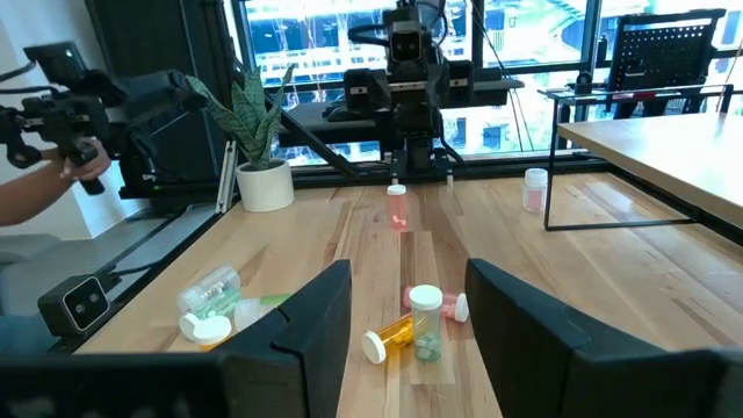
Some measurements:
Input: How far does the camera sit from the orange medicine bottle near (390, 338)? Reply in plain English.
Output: Seen from the camera, the orange medicine bottle near (390, 338) lies at a depth of 32.6 cm.
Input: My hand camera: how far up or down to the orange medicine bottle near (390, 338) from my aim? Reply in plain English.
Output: The vertical component of the orange medicine bottle near (390, 338)'s offset from the gripper axis, in the wrist image, is 16.3 cm down.
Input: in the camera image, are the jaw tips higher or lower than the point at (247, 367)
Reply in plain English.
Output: The jaw tips are higher in the camera image.
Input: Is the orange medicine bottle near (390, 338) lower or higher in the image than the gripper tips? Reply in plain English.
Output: In the image, the orange medicine bottle near (390, 338) appears lower than the gripper tips.
